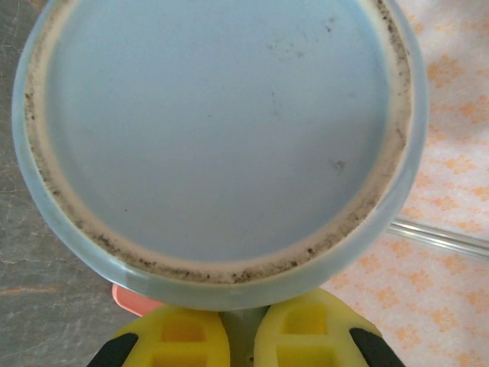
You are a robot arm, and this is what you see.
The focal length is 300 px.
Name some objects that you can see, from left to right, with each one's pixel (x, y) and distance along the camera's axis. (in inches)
1. pink plastic object: [137, 304]; 16.6 in
2. floral paper towel: [450, 192]; 26.1 in

